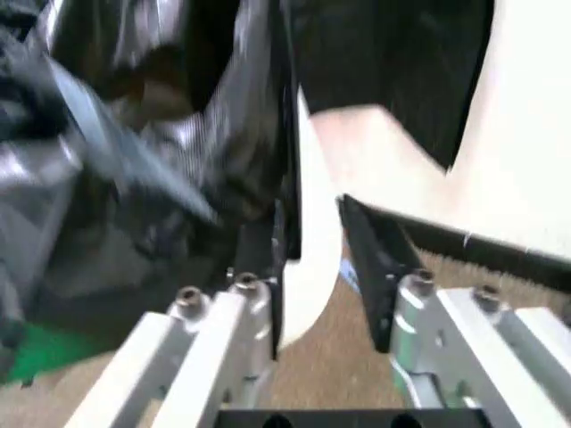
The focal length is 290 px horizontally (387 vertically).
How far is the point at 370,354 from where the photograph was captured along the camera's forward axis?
0.460m
